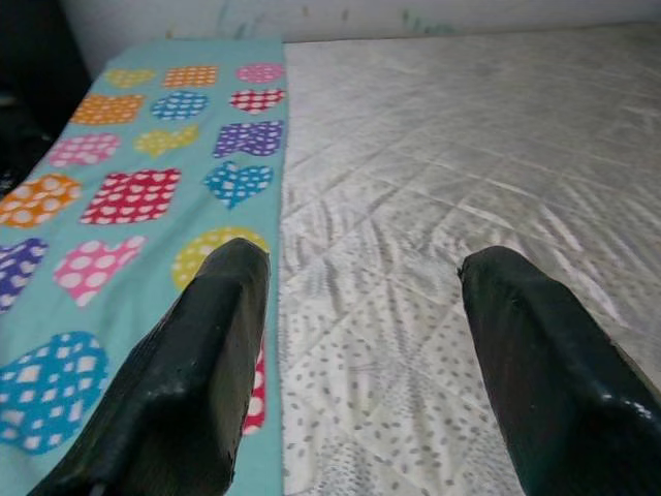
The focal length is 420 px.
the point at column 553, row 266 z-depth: 0.59 meters
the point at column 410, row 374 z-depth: 0.47 meters
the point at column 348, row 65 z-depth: 1.15 meters
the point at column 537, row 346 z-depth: 0.07 meters
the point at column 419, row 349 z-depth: 0.50 meters
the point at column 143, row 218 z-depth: 0.67 meters
